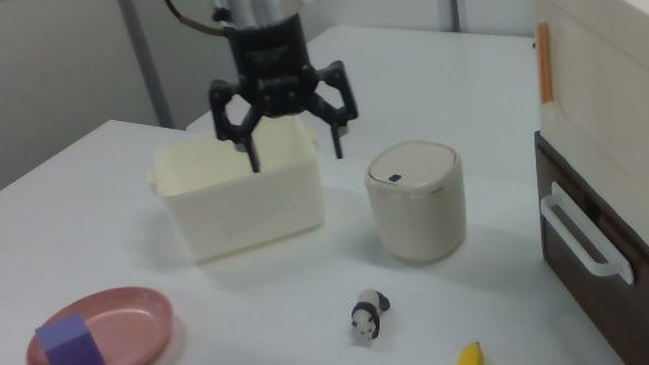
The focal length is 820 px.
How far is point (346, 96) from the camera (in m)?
0.853
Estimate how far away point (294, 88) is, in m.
0.840
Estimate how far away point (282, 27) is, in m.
0.796
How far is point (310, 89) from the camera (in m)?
0.846
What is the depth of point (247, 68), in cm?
80.7
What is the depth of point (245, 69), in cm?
80.9
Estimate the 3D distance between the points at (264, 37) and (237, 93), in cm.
8.2
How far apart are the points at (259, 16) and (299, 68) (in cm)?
7.1
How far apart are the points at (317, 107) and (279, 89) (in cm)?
4.2
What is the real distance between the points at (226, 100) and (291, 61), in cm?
8.8
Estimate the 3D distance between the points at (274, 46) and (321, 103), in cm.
9.2
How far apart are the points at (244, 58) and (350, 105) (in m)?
0.121
